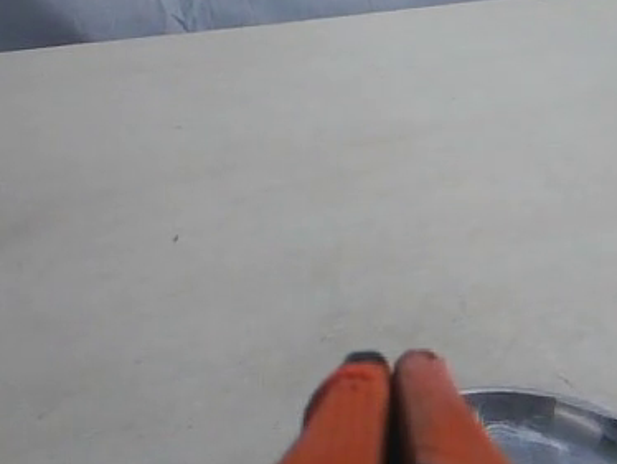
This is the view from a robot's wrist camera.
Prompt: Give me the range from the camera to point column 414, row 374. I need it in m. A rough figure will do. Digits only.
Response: 0.11

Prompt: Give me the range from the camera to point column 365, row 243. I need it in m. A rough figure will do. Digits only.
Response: 0.55

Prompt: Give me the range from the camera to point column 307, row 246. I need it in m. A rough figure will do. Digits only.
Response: 0.54

